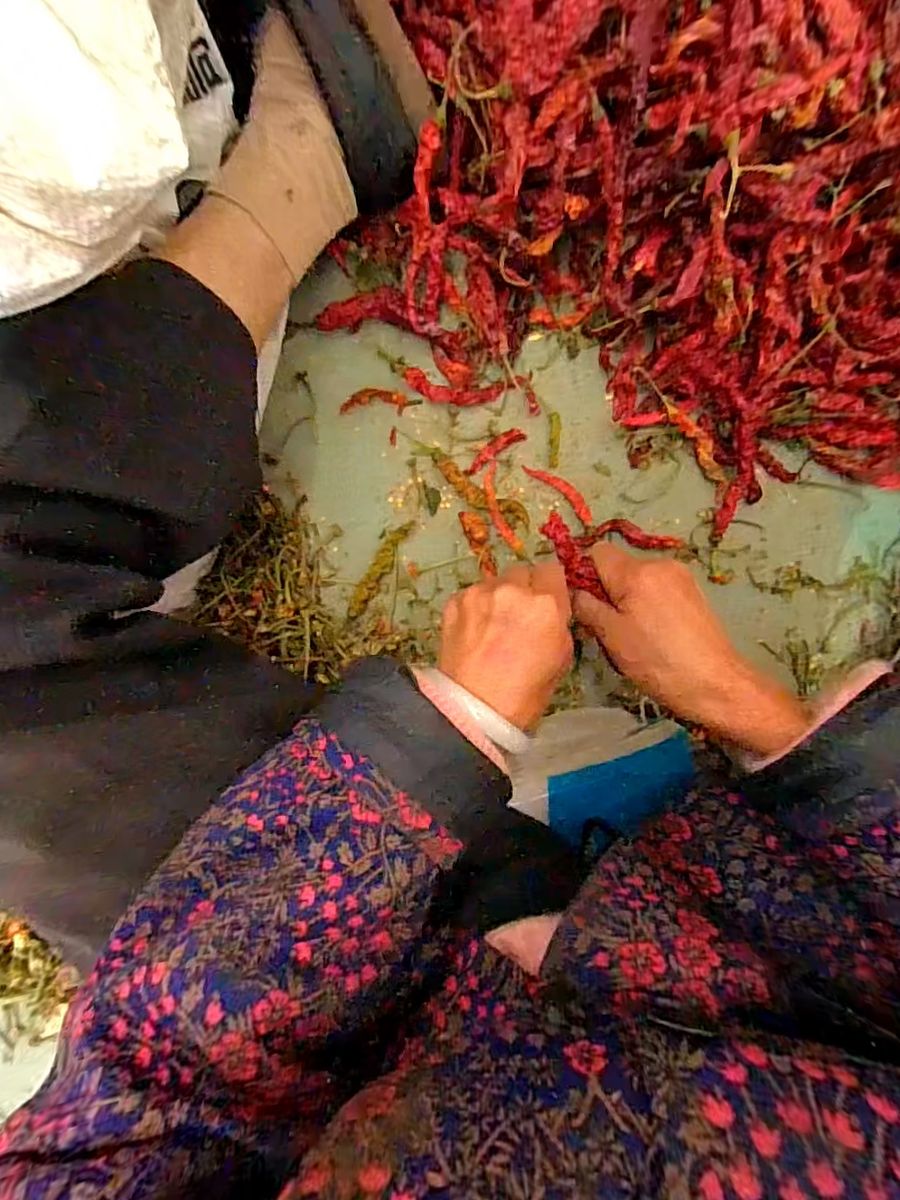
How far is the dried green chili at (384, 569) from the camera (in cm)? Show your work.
Edge pixels: (408, 521), (353, 619)
Real size ≈ 8.5 cm
Size in pixels = √((408 - 353)² + (619 - 521)²) = 112 px
Focal length ≈ 540 px
Depth = focal length · real size / size in pixels = 540 · 8.5 / 112 = 41.0 cm
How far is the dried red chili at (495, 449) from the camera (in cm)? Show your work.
Edge pixels: (463, 471), (522, 430)
Real size ≈ 5.4 cm
Size in pixels = √((522 - 463)² + (471 - 430)²) = 72 px
Depth = focal length · real size / size in pixels = 540 · 5.4 / 72 = 40.5 cm
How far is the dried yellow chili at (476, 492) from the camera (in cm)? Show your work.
Edge pixels: (418, 450), (528, 523)
Real size ≈ 9.9 cm
Size in pixels = √((528 - 418)² + (523 - 450)²) = 132 px
Depth = focal length · real size / size in pixels = 540 · 9.9 / 132 = 40.5 cm
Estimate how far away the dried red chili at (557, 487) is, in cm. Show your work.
Edge pixels: (524, 466), (590, 525)
Real size ≈ 6.8 cm
Size in pixels = √((590 - 524)² + (525 - 466)²) = 89 px
Depth = focal length · real size / size in pixels = 540 · 6.8 / 89 = 41.3 cm
